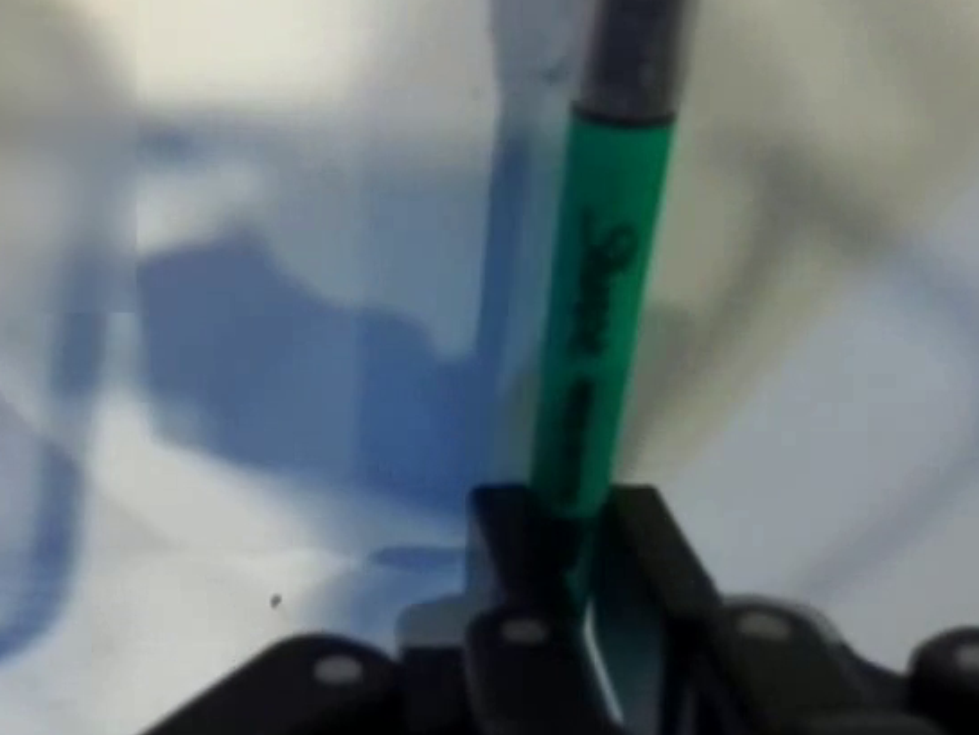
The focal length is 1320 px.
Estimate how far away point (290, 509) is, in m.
0.175
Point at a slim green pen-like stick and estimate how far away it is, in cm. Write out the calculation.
Location: (608, 290)
Edges: (564, 160), (667, 176)
Size in pixels = sqrt((667 - 564)^2 + (176 - 160)^2) = 104 px
Actual size ≈ 1.1 cm
Distance from the camera = focal length * actual size / size in pixels = 1320 * 1.1 / 104 = 14.0 cm
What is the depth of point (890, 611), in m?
0.199
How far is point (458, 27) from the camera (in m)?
0.136
